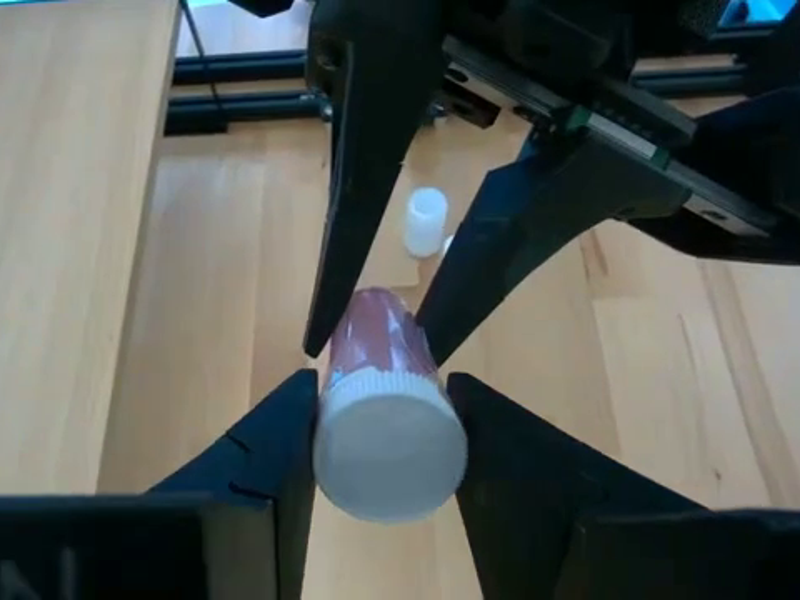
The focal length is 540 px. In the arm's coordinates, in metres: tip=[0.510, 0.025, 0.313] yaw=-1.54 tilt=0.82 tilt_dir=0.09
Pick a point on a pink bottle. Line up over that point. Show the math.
Pink bottle: pixel (389, 444)
Spot straight below the gripper: (389, 398)
Gap right in the picture ≈ 0.000 m
Gap up in the picture ≈ -0.012 m
Picture right, in the arm's axes = (cos(yaw), sin(yaw)) = (cos(-1.54), sin(-1.54)) = (0.031, -1.000)
Picture up, in the arm's axes = (-sin(yaw), cos(yaw)) = (1.000, 0.031)
Move = gap right · picture right + gap up · picture up = 0.000 · (0.031, -1.000) + (-0.012) · (1.000, 0.031) = (-0.012, 0.000) m
Goal = tip + move = (0.510, 0.025) + (-0.012, 0.000) = (0.498, 0.025) m
Length of the move = √((-0.012)² + 0.000²) = 0.012 m
Already lined up (within 0.02 m)? 0.012 < 0.02, so yes
